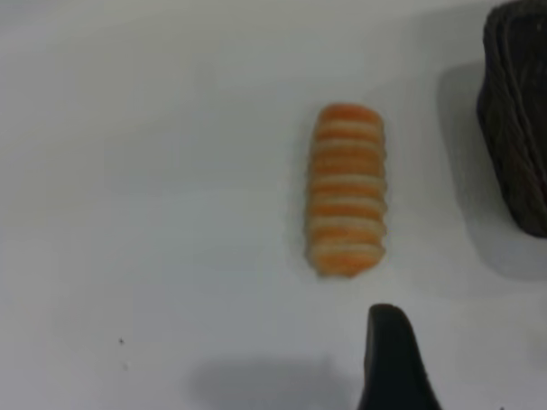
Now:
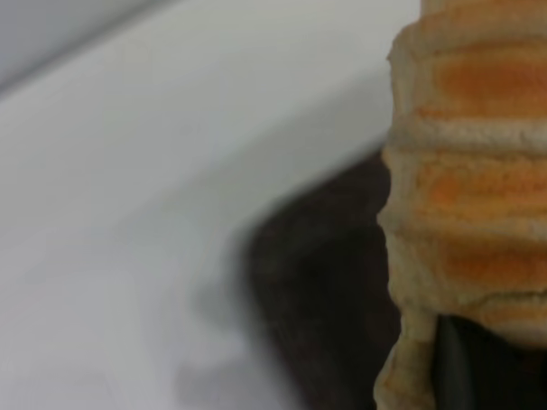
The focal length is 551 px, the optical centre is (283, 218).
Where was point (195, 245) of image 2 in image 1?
[394, 68]
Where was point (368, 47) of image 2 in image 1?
out of view
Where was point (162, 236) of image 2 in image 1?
[371, 54]
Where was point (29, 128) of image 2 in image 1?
out of view
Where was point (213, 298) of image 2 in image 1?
[396, 109]
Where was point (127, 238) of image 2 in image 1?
[344, 48]
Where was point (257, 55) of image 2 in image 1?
out of view
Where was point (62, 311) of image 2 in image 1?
[283, 81]
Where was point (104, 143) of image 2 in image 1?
out of view
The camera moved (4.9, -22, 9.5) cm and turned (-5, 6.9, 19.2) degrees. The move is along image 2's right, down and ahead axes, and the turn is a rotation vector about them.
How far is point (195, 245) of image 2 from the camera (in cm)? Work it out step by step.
In image 1: (394, 68)
Lens distortion: small
With the camera's turn undone = (394, 68) rotated by (5, -6.9, -19.2) degrees = (265, 0)
Parallax in y = 0 - 245 = -245 px
Pixels from centre = 0 - 218 = -218 px
Depth = (focal length * move down - pixels from centre * move ahead) / parallax = (551 * (-22) - (-218) * 9.5) / (-245) = (-12122 - (-2071)) / (-245) = -10051 / (-245) = 41.0 cm
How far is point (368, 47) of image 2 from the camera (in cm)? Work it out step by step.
In image 1: out of view, so can't triangulate
Depth: about 44.8 cm
